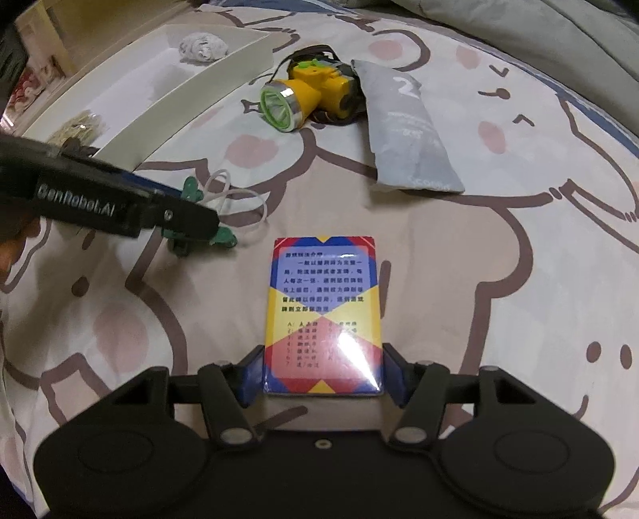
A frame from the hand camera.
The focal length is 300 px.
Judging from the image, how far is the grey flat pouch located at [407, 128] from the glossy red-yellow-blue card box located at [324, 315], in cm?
roughly 14.4 cm
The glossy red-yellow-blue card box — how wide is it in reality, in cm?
roughly 5.4 cm
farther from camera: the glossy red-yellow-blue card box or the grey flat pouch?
the grey flat pouch
